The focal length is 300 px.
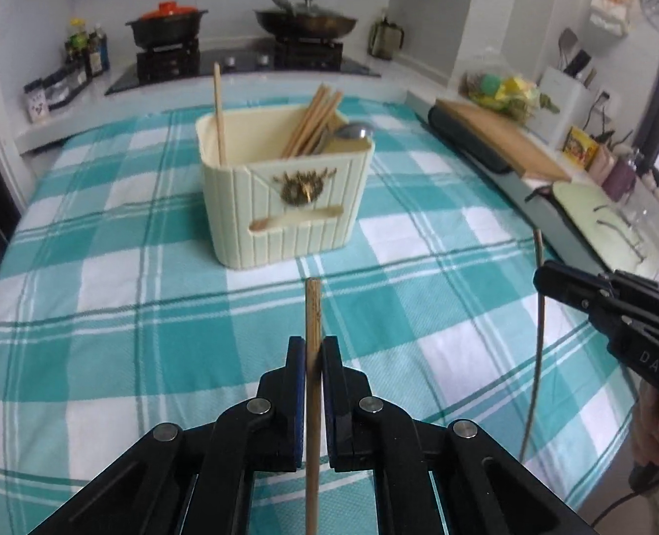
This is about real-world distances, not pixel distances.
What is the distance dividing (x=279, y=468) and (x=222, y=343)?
204mm

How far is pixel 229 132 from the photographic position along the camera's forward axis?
29.9 centimetres

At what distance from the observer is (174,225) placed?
1.099ft

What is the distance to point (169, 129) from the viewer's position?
1.618 ft

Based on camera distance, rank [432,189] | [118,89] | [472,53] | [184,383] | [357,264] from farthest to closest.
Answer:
[472,53], [118,89], [432,189], [357,264], [184,383]

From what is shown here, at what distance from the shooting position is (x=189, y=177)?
399mm

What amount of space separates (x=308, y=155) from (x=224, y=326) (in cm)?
20.2

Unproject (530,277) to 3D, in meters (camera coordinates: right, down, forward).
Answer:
(0.297, 0.014, 0.376)

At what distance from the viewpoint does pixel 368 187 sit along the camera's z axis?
0.44 meters

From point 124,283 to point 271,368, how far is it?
18.3 centimetres

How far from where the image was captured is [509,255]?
39.8 centimetres

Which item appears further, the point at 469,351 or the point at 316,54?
the point at 316,54

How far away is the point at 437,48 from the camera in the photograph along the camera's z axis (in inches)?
31.21

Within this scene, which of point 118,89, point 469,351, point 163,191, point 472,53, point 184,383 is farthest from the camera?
point 472,53

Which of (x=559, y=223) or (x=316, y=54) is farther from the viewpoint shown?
(x=316, y=54)

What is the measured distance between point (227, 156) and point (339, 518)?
0.37 meters

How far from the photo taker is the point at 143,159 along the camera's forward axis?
420mm

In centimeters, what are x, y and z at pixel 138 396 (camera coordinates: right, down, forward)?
(-16.0, 11.0, 20.3)

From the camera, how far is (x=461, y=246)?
0.39m

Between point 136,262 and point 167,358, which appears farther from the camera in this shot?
point 136,262

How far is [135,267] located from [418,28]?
1175 mm

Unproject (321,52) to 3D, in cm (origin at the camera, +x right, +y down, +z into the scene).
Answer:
(-1.5, -65.4, 75.8)

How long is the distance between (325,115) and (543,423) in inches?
16.68
